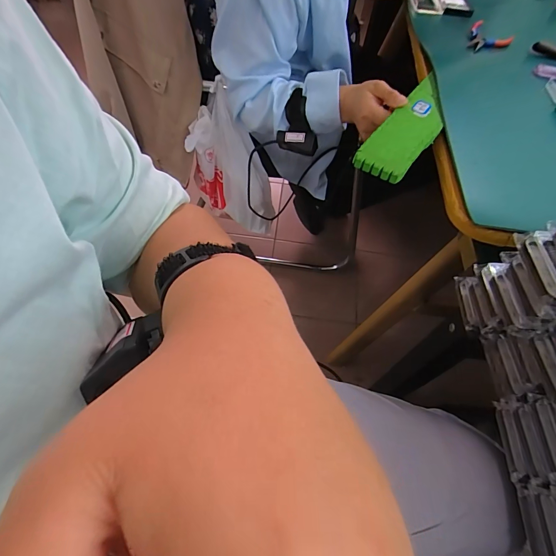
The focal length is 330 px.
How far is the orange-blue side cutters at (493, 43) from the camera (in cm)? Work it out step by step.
Opposite edges: (468, 37), (513, 37)
Actual span ≈ 7.7 cm
Span in pixels = 513 - 468 = 45 px
Distance from the camera = focal length * actual span / span in pixels = 330 * 7.7 / 45 = 56.5 cm
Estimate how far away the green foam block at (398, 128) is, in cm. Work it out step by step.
Opposite edges: (434, 81), (354, 167)
Actual span ≈ 15.2 cm
Span in pixels = sqrt((434 - 354)^2 + (167 - 81)^2) = 117 px
Distance from the camera = focal length * actual span / span in pixels = 330 * 15.2 / 117 = 42.9 cm
